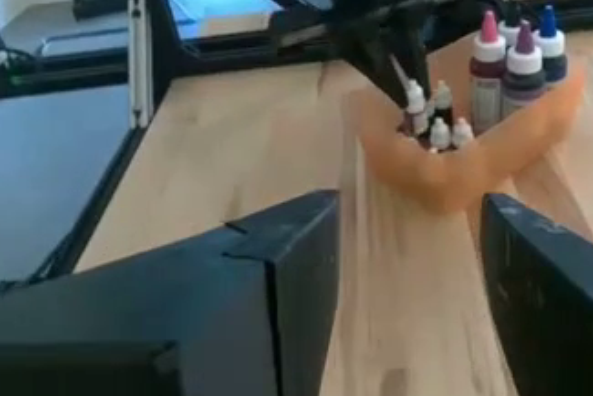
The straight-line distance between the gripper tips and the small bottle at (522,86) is 39.0 cm.
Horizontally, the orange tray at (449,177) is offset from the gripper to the right.
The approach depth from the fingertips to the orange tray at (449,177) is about 31.1 cm.
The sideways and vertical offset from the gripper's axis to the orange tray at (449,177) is 5.5 cm to the right and 15.0 cm down.
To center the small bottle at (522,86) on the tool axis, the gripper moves 11.8 cm to the right and 9.2 cm down.
